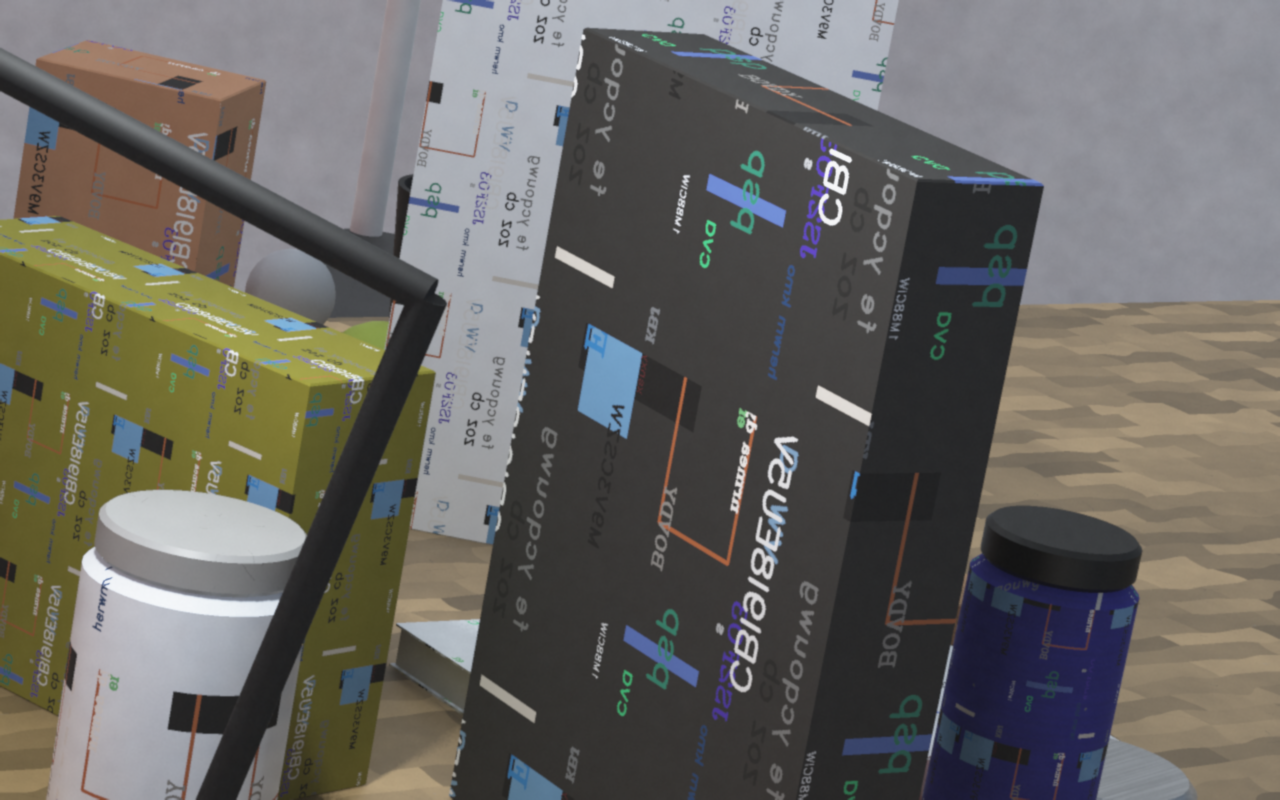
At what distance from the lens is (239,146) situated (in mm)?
2098

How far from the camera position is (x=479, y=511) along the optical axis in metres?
2.028

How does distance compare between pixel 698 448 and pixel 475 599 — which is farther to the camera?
pixel 475 599

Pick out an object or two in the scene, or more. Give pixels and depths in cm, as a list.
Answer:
- jar (170, 646): 153.3 cm
- ball (294, 284): 229.1 cm

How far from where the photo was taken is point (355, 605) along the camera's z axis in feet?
5.476

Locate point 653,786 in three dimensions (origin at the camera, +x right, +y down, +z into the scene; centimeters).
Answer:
(0.5, 13.7, 159.7)

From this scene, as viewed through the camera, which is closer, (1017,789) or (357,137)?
(1017,789)

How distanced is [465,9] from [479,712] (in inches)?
15.88

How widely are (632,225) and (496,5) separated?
38.5 cm

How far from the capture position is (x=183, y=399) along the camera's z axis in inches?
65.28

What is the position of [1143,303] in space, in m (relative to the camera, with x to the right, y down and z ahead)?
(0.307, -0.059, 2.756)

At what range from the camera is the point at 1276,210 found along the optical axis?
4705 millimetres

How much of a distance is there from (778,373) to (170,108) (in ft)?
1.971

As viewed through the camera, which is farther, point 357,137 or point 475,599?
point 357,137

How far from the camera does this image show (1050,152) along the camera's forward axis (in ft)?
15.474

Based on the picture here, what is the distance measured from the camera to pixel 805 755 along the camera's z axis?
4.998 ft

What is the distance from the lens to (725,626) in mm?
1561

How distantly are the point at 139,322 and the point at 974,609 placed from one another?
1.069 feet
